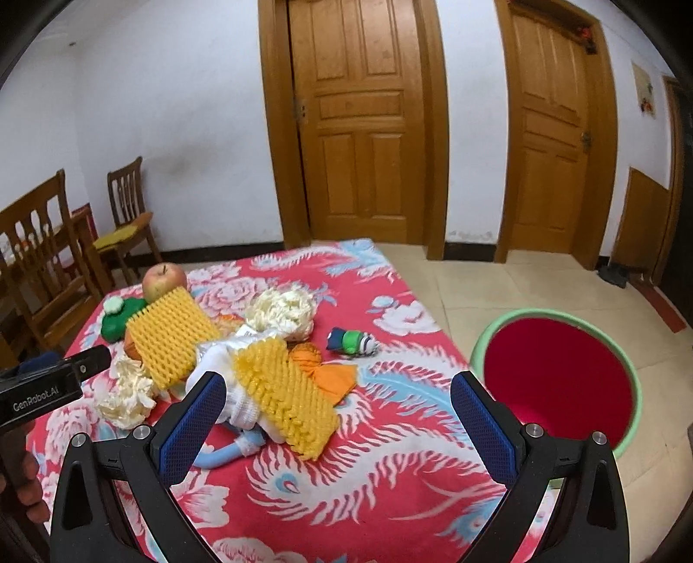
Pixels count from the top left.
Which one is deeper in the image, the white sock at <216, 360> or the paper wad at <283, 310>? Answer in a sentence. The paper wad is the farther one.
How far off is the paper wad at <283, 310> from the orange wrapper at <329, 368>, in m? Tell me briefly. Roughly 0.07 meters.
How far is the orange wrapper at <329, 368> from where the picture was taken, in m? Tell me briefly. Approximately 0.22 meters.
Compute the depth of the surface at <484, 211> in camera coordinates. (in m) Answer in a sentence. Its depth is about 1.34 meters.
how about the surface at <531, 265>, is it farther than 0.9 meters from the camera
True or false? true
Depth reading at the surface at <412, 375>, in m? Answer in a sentence. The camera is 0.22 meters from the surface at <412, 375>.
